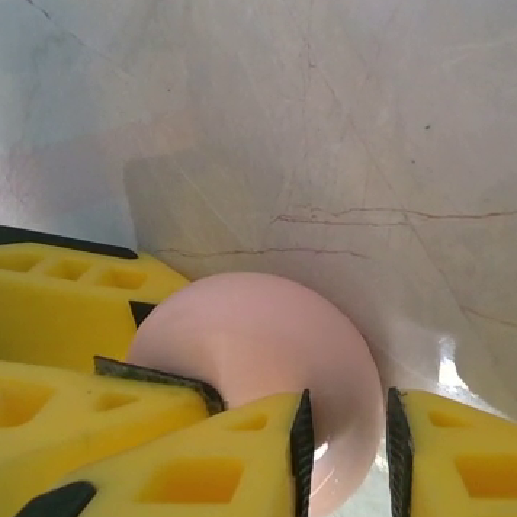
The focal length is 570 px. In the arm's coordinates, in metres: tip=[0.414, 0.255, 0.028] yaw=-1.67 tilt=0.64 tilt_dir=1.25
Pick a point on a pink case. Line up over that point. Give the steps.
Pink case: at (260, 334)
Spot straight below the gripper: (353, 413)
Error right in the image ≈ -0.016 m
Error up in the image ≈ 0.011 m
Image right, in the arm's axes = (cos(yaw), sin(yaw)) = (cos(-1.67), sin(-1.67)) = (-0.099, -0.995)
Image up, in the arm's axes = (-sin(yaw), cos(yaw)) = (0.995, -0.099)
Move = error right × image right + error up × image up = -0.016 × (-0.099, -0.995) + 0.011 × (0.995, -0.099) = (0.013, 0.015) m
Goal = tip + move = (0.414, 0.255) + (0.013, 0.015) = (0.427, 0.270) m
Distance to move = √(0.013² + 0.015²) = 0.01985 m
Lined up to begin with (within 0.02 m)? 0.01985 < 0.02, so yes
